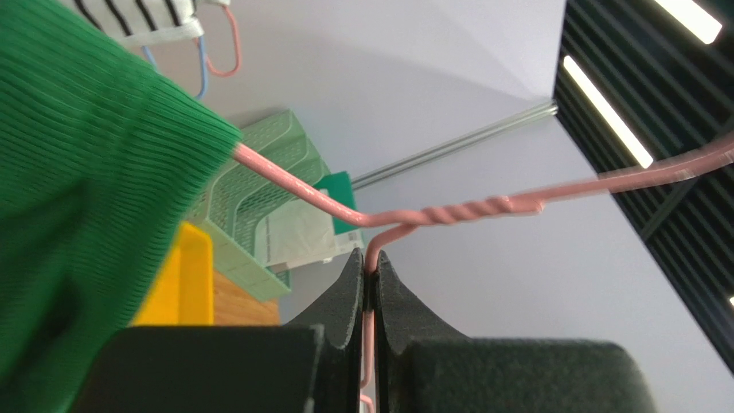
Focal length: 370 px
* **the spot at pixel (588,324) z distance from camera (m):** 0.839
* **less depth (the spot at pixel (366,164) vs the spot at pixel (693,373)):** spot at pixel (693,373)
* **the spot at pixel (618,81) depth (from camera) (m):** 2.466
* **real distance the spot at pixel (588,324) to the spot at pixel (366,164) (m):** 0.705
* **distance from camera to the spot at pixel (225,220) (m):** 0.812
